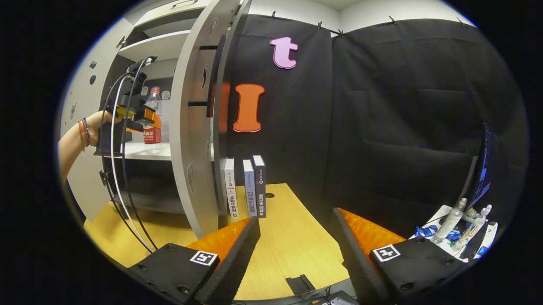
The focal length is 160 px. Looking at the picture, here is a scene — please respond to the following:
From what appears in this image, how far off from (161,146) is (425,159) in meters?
1.140

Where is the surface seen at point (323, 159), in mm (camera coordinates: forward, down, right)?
(1008, 52, 343)

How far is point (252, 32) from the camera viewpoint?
70.6 cm

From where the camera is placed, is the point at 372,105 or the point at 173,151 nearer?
the point at 173,151

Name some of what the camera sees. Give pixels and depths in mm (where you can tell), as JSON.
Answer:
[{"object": "wooden table", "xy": [295, 248], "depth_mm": 456}, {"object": "bottle", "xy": [152, 124]}]

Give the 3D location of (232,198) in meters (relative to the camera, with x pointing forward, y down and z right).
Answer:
(0.592, 0.208, -0.156)

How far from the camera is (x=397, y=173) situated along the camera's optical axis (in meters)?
0.628

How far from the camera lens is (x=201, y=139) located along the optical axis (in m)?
0.282

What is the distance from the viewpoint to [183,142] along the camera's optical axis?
0.176 metres

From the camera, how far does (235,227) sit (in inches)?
4.83

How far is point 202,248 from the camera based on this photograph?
0.272ft

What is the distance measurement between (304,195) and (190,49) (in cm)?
108.7

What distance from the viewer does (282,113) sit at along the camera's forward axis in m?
0.874

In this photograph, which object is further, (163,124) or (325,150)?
(325,150)

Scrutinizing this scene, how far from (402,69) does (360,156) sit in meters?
0.632

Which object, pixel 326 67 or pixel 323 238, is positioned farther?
pixel 326 67

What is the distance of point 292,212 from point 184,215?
19.58 inches

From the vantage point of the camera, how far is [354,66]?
0.744 m
